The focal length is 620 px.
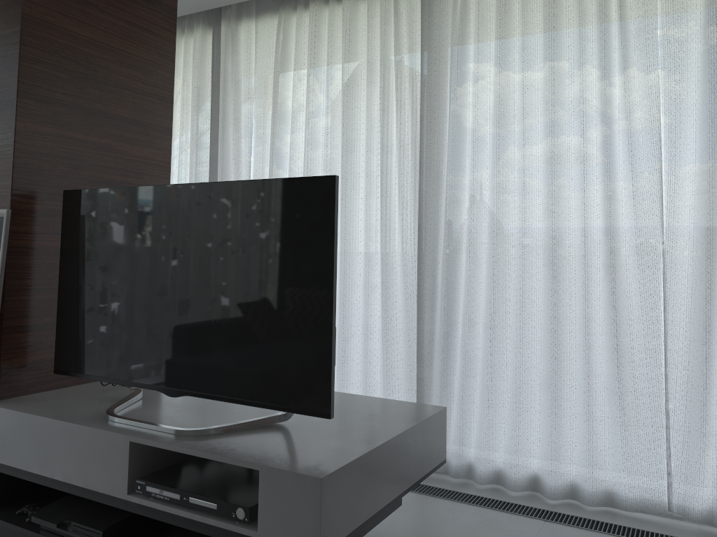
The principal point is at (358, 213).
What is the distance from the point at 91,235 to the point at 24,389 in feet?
2.12

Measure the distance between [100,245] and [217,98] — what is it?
1.80 m

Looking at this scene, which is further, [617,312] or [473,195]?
[473,195]

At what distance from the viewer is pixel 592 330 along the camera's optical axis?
2685 millimetres

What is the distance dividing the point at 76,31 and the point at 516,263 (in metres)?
2.17

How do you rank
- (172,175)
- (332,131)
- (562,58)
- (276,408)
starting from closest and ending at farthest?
(276,408)
(562,58)
(332,131)
(172,175)

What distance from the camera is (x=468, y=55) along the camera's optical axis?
3.08m

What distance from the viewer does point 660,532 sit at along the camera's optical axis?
2.41 m

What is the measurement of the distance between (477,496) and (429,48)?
2.14m

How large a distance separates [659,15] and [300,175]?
1964 millimetres

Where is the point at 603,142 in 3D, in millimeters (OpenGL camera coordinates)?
(1064, 309, -2680)

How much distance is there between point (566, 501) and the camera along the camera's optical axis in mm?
2707

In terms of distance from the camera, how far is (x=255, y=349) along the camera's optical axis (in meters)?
1.91

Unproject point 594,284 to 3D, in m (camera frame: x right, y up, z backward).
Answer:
(1.04, -0.31, -2.71)

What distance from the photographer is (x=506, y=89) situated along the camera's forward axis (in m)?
2.93

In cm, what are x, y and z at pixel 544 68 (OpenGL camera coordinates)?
(86, 67, -285)

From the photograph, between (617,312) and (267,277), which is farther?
(617,312)

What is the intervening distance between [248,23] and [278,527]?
2.99 metres

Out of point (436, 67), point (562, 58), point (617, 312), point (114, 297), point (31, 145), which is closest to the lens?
point (114, 297)

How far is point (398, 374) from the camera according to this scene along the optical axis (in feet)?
10.3

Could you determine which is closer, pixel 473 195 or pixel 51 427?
pixel 51 427

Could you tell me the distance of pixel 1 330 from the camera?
2281 millimetres

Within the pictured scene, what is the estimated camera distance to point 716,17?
2.49m
